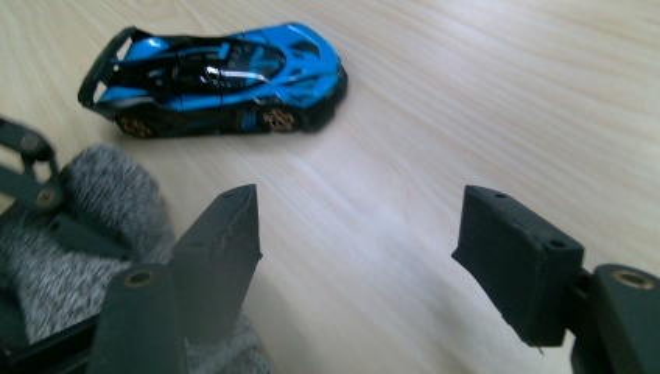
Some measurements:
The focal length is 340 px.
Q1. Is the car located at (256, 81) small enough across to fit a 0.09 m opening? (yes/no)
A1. Yes.

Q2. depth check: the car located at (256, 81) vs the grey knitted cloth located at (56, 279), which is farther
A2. The car.

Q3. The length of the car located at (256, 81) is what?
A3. 15.4 cm.

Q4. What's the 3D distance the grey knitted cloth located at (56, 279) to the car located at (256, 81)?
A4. 12.4 cm.

